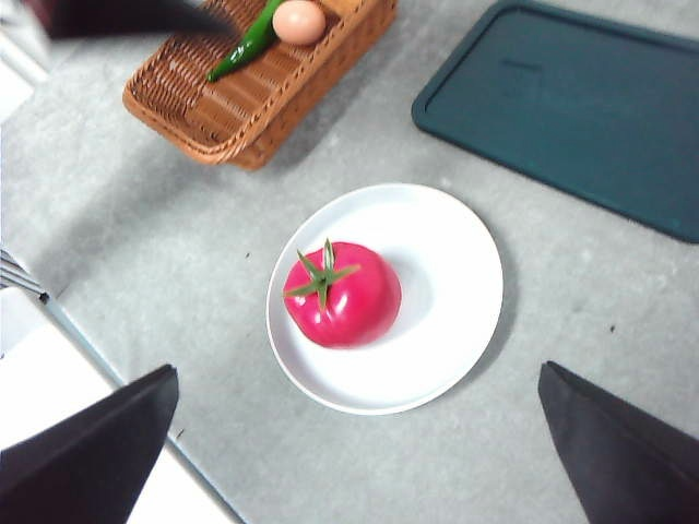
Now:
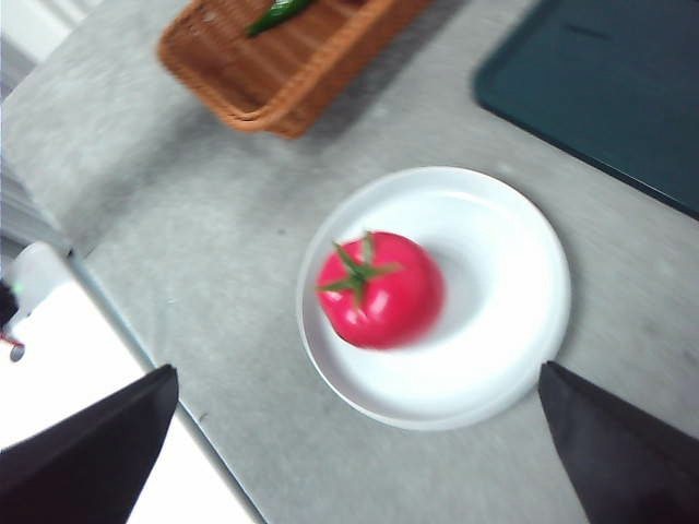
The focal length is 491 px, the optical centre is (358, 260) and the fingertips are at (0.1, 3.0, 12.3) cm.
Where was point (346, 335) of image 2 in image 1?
[313, 336]
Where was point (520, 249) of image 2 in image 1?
[462, 249]
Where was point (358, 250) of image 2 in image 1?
[320, 257]
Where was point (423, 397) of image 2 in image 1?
[386, 388]
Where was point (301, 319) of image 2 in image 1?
[270, 331]
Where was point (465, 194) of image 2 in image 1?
[412, 206]
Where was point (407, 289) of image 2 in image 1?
[367, 290]
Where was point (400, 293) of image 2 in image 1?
[360, 293]
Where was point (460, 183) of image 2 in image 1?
[407, 197]
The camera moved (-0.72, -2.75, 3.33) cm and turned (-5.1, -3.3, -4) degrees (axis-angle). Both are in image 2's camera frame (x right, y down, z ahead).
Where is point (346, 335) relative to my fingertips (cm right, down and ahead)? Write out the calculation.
In image 1: (313, 336)
Lens distortion: small
Without the rotation = (313, 336) rotated by (5.1, 3.3, 4) degrees = (338, 289)
Shift in y = 289 - 335 = -46 px
Pixels from centre = 289 - 260 = 29 px
Depth = (focal length * move down - pixels from centre * move ahead) / shift = (491 * (-2.75) - 29 * 3.33) / (-46) = (-1350.25 - 96.57) / (-46) = -1446.82 / (-46) = 31.5 cm
Right of the camera = (x - centre x) * depth / focal length = (346 - 358) * 31.5 / 491 = -0.8 cm
Down from the camera = (y - centre y) * depth / focal length = (335 - 260) * 31.5 / 491 = 4.8 cm
From the fingertips = (right, down, depth) - fingertips = (-0.8, 4.8, 31.5) - (0.1, 3.0, 12.3) = (-0.9, 1.8, 19.2) cm
Between the fingers? no
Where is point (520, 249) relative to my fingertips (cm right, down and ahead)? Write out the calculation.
In image 1: (462, 249)
Lens distortion: small
Without the rotation = (462, 249) rotated by (5.1, 3.3, 4) degrees = (495, 213)
Shift in y = 213 - 249 = -36 px
Pixels from centre = 213 - 260 = -47 px
Depth = (focal length * move down - pixels from centre * move ahead) / shift = (491 * (-2.75) - (-47) * 3.33) / (-36) = (-1350.25 - (-156.51)) / (-36) = -1193.74 / (-36) = 33.2 cm
Right of the camera = (x - centre x) * depth / focal length = (520 - 358) * 33.2 / 491 = 11.0 cm
Down from the camera = (y - centre y) * depth / focal length = (249 - 260) * 33.2 / 491 = -0.7 cm
From the fingertips = (right, down, depth) - fingertips = (11.0, -0.7, 33.2) - (0.1, 3.0, 12.3) = (10.9, -3.7, 20.9) cm
Between the fingers? no
